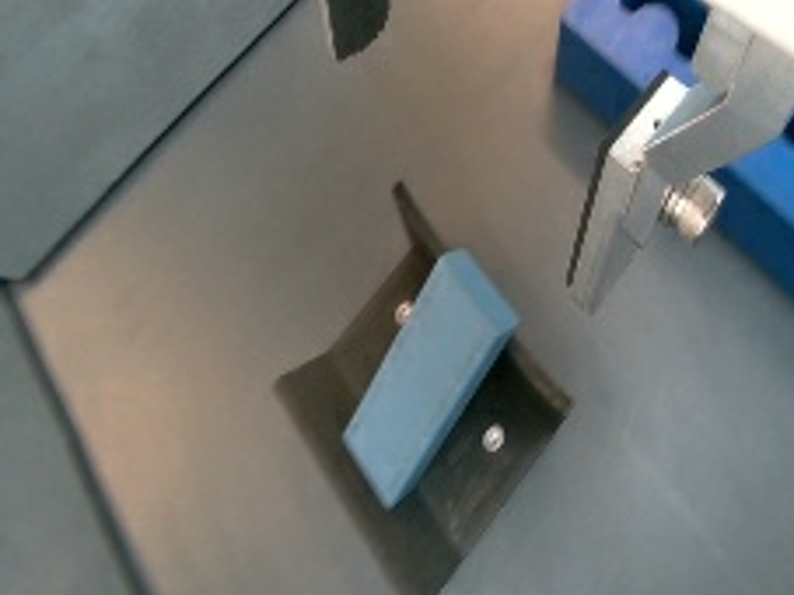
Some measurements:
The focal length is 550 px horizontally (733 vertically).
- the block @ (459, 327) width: 4.4 cm
